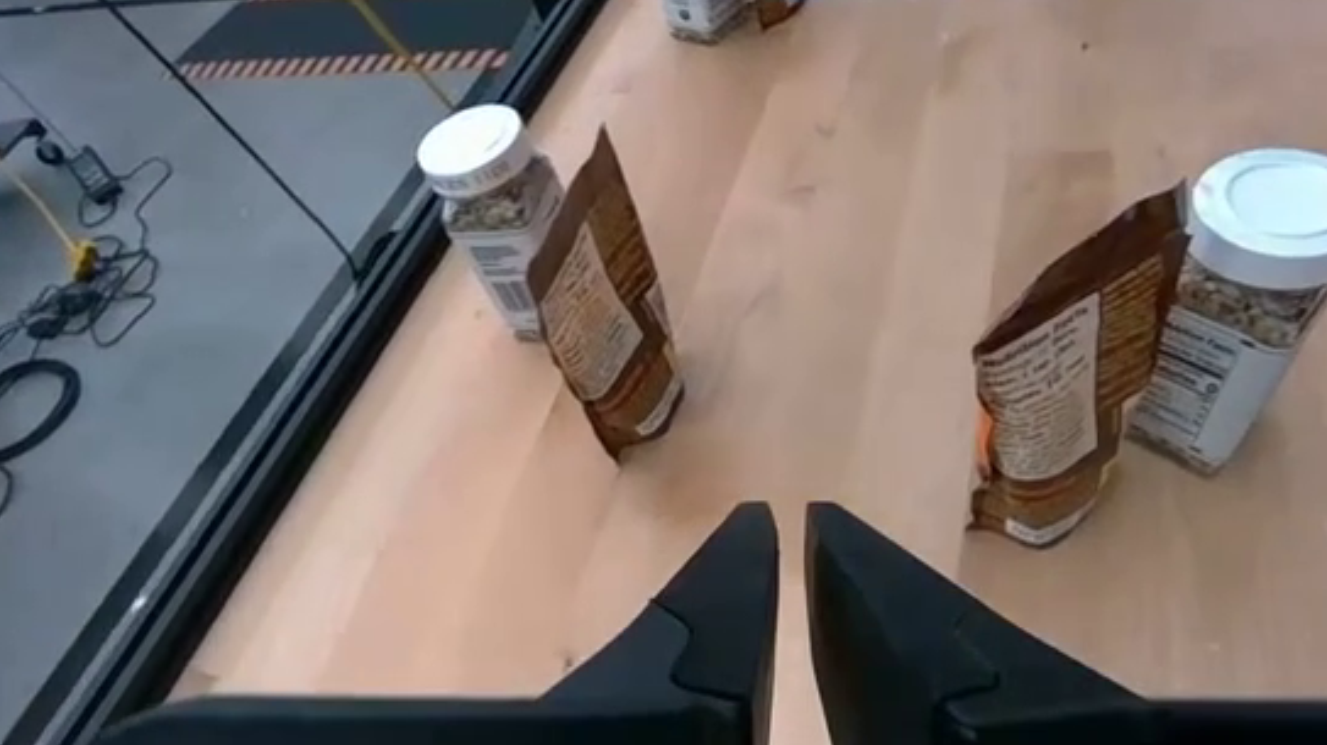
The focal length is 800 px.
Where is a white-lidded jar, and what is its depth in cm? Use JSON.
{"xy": [1284, 206], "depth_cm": 21.2}
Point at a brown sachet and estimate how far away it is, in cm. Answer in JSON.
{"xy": [1066, 350], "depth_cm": 21.8}
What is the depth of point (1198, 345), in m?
0.24
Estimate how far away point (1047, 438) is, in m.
0.23
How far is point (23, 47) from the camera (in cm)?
319.5
